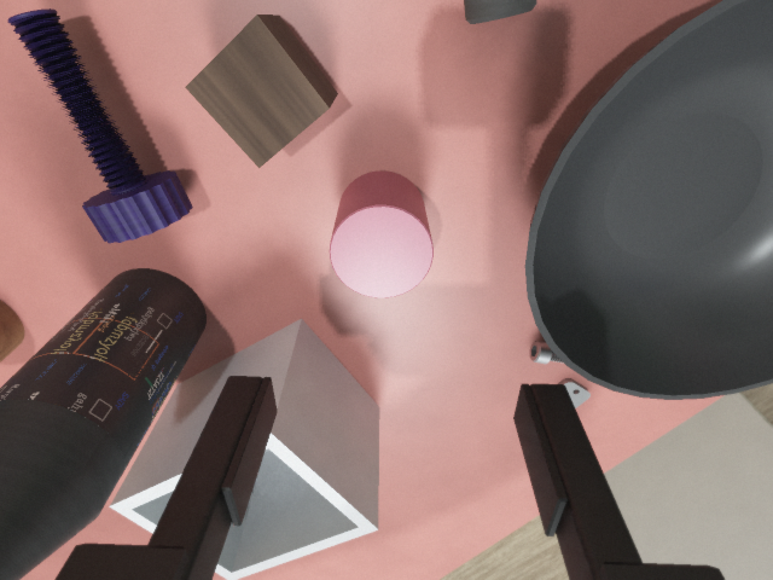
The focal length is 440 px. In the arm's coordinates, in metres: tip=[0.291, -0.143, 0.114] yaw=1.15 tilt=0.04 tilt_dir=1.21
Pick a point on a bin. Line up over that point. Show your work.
Bin: pixel (302, 435)
Going straight down, the gripper lands at: (391, 283)
Offset right in the picture ≈ -0.039 m
Offset up in the picture ≈ -0.065 m
Picture right, in the arm's axes = (cos(yaw), sin(yaw)) = (cos(1.15), sin(1.15)) = (0.408, 0.913)
Picture up, in the arm's axes = (-sin(yaw), cos(yaw)) = (-0.913, 0.408)
Move = offset right × picture right + offset up × picture up = -0.039 × (0.408, 0.913) + (-0.065) × (-0.913, 0.408) = (0.043, -0.062) m
Target = tip + move = (0.291, -0.143) + (0.043, -0.062) = (0.334, -0.205) m
Distance to move = √(0.043² + (-0.062)²) = 0.075 m
Lined up before the move (within 0.02 m)? 0.075 ≥ 0.02, so no
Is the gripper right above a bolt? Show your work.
Bolt: pixel (131, 190)
Going straight down, the gripper lands at: (391, 283)
Offset right in the picture ≈ -0.106 m
Offset up in the picture ≈ 0.033 m
Picture right, in the arm's axes = (cos(yaw), sin(yaw)) = (cos(1.15), sin(1.15)) = (0.408, 0.913)
Picture up, in the arm's axes = (-sin(yaw), cos(yaw)) = (-0.913, 0.408)
Move = offset right × picture right + offset up × picture up = -0.106 × (0.408, 0.913) + 0.033 × (-0.913, 0.408) = (-0.073, -0.083) m
Target = tip + move = (0.291, -0.143) + (-0.073, -0.083) = (0.218, -0.226) m
Distance to move = √((-0.073)² + (-0.083)²) = 0.111 m
Lined up (within 0.02 m)? 0.111 ≥ 0.02, so no
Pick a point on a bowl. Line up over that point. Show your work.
Bowl: pixel (667, 219)
Going straight down, the gripper lands at: (391, 283)
Offset right in the picture ≈ 0.133 m
Offset up in the picture ≈ 0.012 m
Picture right, in the arm's axes = (cos(yaw), sin(yaw)) = (cos(1.15), sin(1.15)) = (0.408, 0.913)
Picture up, in the arm's axes = (-sin(yaw), cos(yaw)) = (-0.913, 0.408)
Move = offset right × picture right + offset up × picture up = 0.133 × (0.408, 0.913) + 0.012 × (-0.913, 0.408) = (0.043, 0.126) m
Target = tip + move = (0.291, -0.143) + (0.043, 0.126) = (0.334, -0.017) m
Distance to move = √(0.043² + 0.126²) = 0.133 m
Lined up before the move (within 0.02 m)? 0.133 ≥ 0.02, so no
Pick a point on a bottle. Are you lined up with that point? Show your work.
Bottle: pixel (87, 410)
Going straight down, the gripper lands at: (391, 283)
Offset right in the picture ≈ -0.108 m
Offset up in the picture ≈ -0.026 m
Picture right, in the arm's axes = (cos(yaw), sin(yaw)) = (cos(1.15), sin(1.15)) = (0.408, 0.913)
Picture up, in the arm's axes = (-sin(yaw), cos(yaw)) = (-0.913, 0.408)
Move = offset right × picture right + offset up × picture up = -0.108 × (0.408, 0.913) + (-0.026) × (-0.913, 0.408) = (-0.020, -0.109) m
Target = tip + move = (0.291, -0.143) + (-0.020, -0.109) = (0.271, -0.252) m
Distance to move = √((-0.020)² + (-0.109)²) = 0.111 m
Lined up (within 0.02 m)? 0.111 ≥ 0.02, so no
